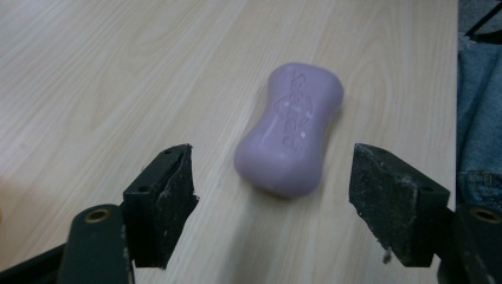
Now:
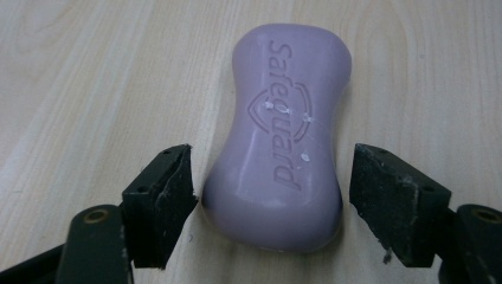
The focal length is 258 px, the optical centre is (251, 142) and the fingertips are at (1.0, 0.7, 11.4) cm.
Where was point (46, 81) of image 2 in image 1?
[142, 75]
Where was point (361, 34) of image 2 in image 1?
[356, 82]
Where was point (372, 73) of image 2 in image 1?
[359, 107]
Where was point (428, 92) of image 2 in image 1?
[395, 125]
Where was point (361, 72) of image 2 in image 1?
[352, 106]
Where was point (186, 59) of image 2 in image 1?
[237, 77]
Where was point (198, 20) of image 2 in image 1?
[249, 55]
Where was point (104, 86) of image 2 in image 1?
[179, 84]
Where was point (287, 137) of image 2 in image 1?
[294, 123]
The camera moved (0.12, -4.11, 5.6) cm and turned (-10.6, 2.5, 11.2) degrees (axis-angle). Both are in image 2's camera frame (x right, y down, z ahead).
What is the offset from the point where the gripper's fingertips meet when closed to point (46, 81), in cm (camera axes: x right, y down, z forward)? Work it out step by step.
Match in image 1: (142, 75)
Lens distortion: small
With the camera's turn undone = (142, 75) rotated by (10.6, -2.5, -11.2) degrees = (104, 45)
Disparity in x = 104 − 46 = 58 px
Pixels from centre = 104 − 251 = -147 px
Depth = (focal length × move right − pixels from centre × move ahead) / disparity = (258 × 0.12 − (-147) × 5.6) / 58 = (30.96 − (-823.2)) / 58 = 854.16 / 58 = 14.7 cm
Right of the camera = (x − centre x) × depth / focal length = (46 − 251) × 14.7 / 258 = -11.7 cm
Down from the camera = (y − centre y) × depth / focal length = (81 − 142) × 14.7 / 258 = -3.5 cm
From the fingertips = (right, down, depth) − fingertips = (-11.7, -3.5, 14.7) − (1.0, 0.7, 11.4) = (-12.7, -4.2, 3.3) cm
Between the fingers? no
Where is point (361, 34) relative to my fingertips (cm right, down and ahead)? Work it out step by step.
Match in image 1: (356, 82)
Lens distortion: small
With the camera's turn undone = (356, 82) rotated by (10.6, -2.5, -11.2) degrees = (331, 11)
Disparity in x = 331 − 361 = -30 px
Pixels from centre = 331 − 251 = 80 px
Depth = (focal length × move right − pixels from centre × move ahead) / disparity = (258 × 0.12 − 80 × 5.6) / (-30) = (30.96 − 448) / (-30) = -417.04 / (-30) = 13.9 cm
Right of the camera = (x − centre x) × depth / focal length = (361 − 251) × 13.9 / 258 = 5.9 cm
Down from the camera = (y − centre y) × depth / focal length = (34 − 142) × 13.9 / 258 = -5.8 cm
From the fingertips = (right, down, depth) − fingertips = (5.9, -5.8, 13.9) − (1.0, 0.7, 11.4) = (4.9, -6.5, 2.5) cm
Between the fingers? no
